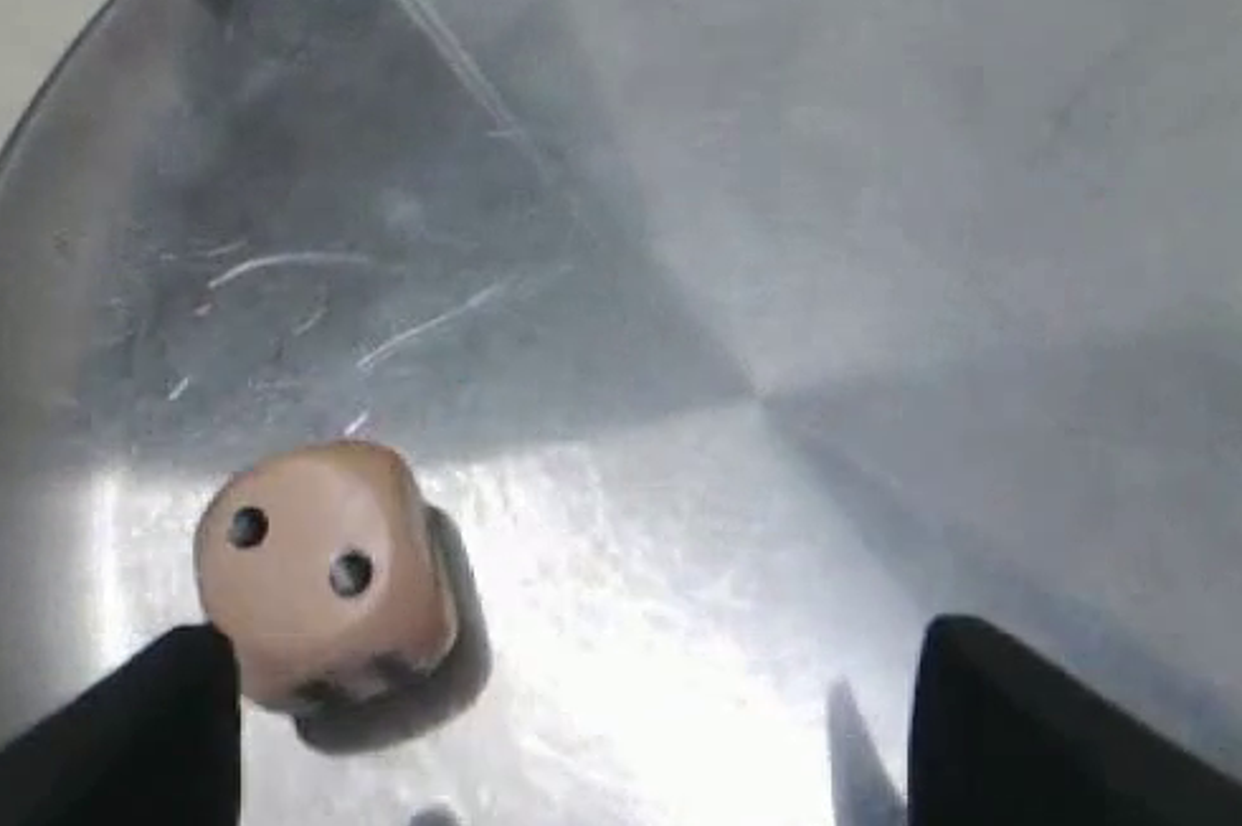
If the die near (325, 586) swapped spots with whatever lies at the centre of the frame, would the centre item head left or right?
Left
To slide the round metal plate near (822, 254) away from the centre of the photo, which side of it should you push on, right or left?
Left
